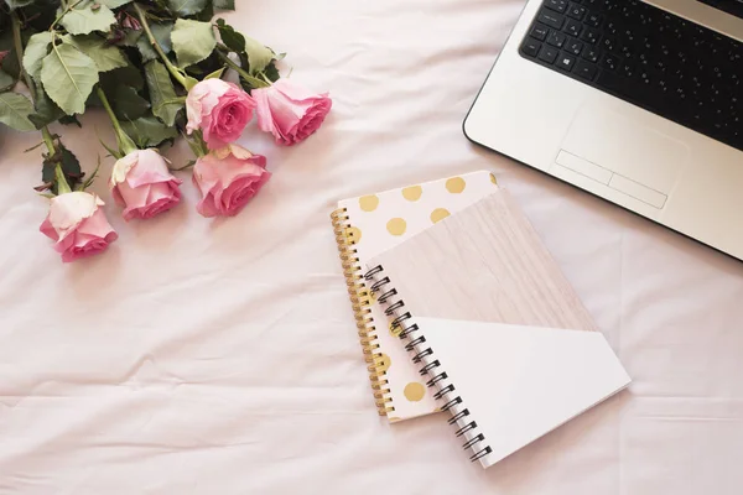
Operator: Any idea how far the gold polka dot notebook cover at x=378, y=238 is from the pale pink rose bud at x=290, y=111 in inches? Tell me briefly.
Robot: approx 5.2 inches
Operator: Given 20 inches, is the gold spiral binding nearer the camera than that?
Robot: No
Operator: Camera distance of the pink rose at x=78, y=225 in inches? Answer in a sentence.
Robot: It's 37.9 inches away.
